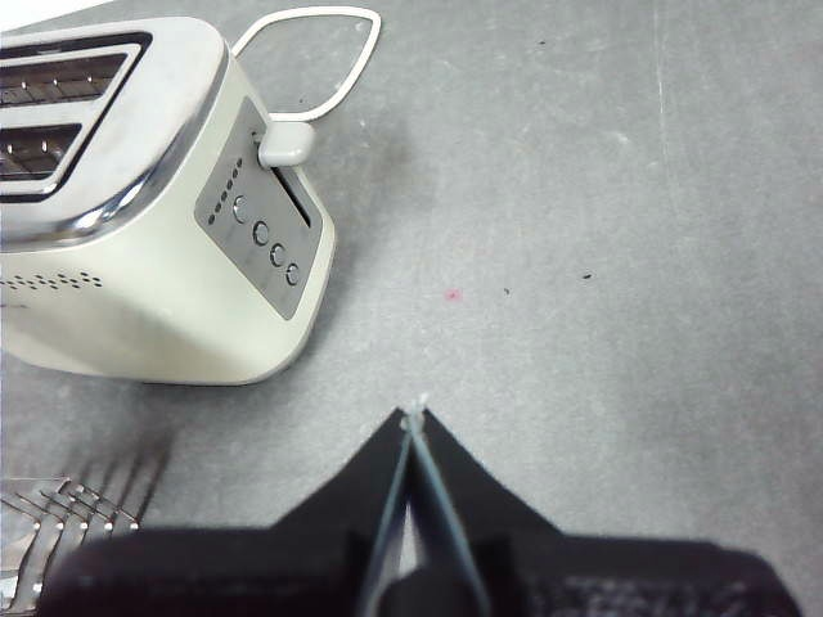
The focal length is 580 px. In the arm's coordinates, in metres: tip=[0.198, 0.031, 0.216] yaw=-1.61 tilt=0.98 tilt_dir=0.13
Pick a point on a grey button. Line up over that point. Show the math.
Grey button: pixel (278, 251)
Spot straight below the gripper: (518, 574)
Error right in the picture ≈ -0.115 m
Error up in the picture ≈ 0.163 m
Picture right, in the arm's axes = (cos(yaw), sin(yaw)) = (cos(-1.61), sin(-1.61)) = (-0.039, -0.999)
Picture up, in the arm's axes = (-sin(yaw), cos(yaw)) = (0.999, -0.039)
Move = error right * picture right + error up * picture up = -0.115 * (-0.039, -0.999) + 0.163 * (0.999, -0.039) = (0.167, 0.109) m
Target = tip + move = (0.198, 0.031) + (0.167, 0.109) = (0.365, 0.140) m
Length of the move = sqrt(0.167^2 + 0.109^2) = 0.199 m
Lined up before the move (within 0.02 m)? 0.199 >= 0.02, so no
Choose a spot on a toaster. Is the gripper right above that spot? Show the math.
Toaster: pixel (167, 247)
Spot straight below the gripper: (518, 574)
Error right in the picture ≈ -0.134 m
Error up in the picture ≈ 0.120 m
Picture right, in the arm's axes = (cos(yaw), sin(yaw)) = (cos(-1.61), sin(-1.61)) = (-0.039, -0.999)
Picture up, in the arm's axes = (-sin(yaw), cos(yaw)) = (0.999, -0.039)
Move = error right * picture right + error up * picture up = -0.134 * (-0.039, -0.999) + 0.120 * (0.999, -0.039) = (0.125, 0.129) m
Target = tip + move = (0.198, 0.031) + (0.125, 0.129) = (0.323, 0.160) m
Length of the move = sqrt(0.125^2 + 0.129^2) = 0.180 m
Lined up (within 0.02 m)? 0.180 >= 0.02, so no
